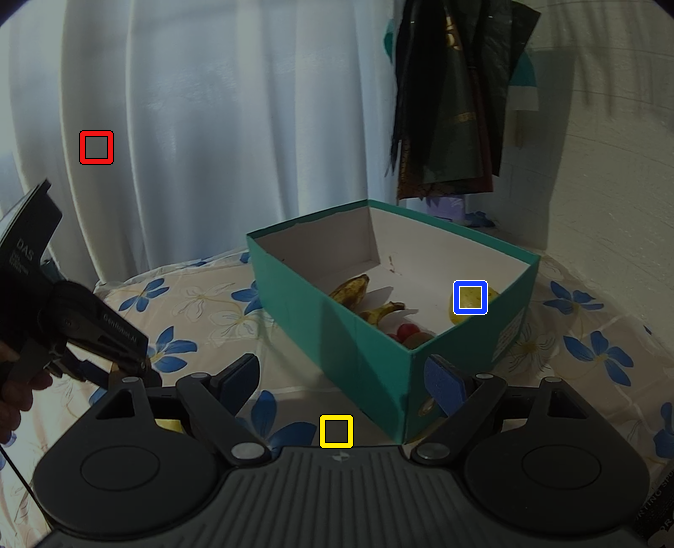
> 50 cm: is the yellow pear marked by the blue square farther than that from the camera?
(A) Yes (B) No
(B) No
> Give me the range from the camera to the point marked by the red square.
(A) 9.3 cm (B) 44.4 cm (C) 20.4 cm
(B) 44.4 cm
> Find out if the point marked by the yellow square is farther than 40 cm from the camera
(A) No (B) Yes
(A) No
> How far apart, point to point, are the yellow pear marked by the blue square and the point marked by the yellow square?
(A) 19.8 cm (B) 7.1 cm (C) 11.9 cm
(A) 19.8 cm
